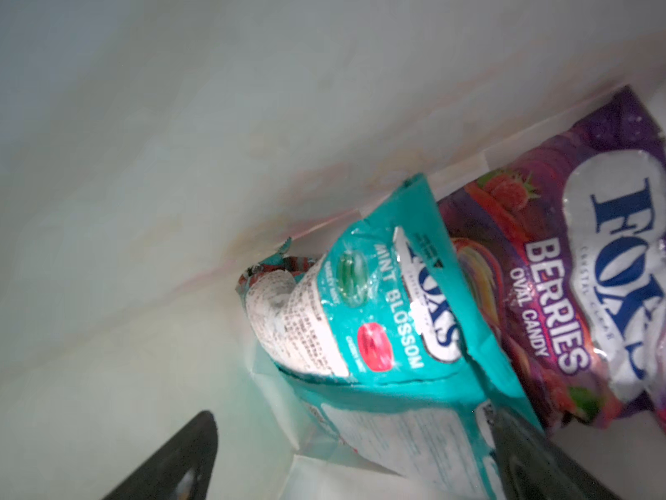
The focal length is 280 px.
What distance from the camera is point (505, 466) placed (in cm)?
8.0

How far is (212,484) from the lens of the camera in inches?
7.10

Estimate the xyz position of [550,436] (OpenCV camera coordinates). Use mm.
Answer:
(104, 83, 124)

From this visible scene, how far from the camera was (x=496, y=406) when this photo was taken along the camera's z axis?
9.5 cm

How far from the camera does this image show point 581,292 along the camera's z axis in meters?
0.118

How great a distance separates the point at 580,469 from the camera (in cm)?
6.1

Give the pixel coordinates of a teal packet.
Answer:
[376,325]

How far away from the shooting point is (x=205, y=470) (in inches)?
3.41

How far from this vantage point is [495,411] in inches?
3.71

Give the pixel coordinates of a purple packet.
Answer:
[592,281]

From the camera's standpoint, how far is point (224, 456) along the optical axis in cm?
19.4
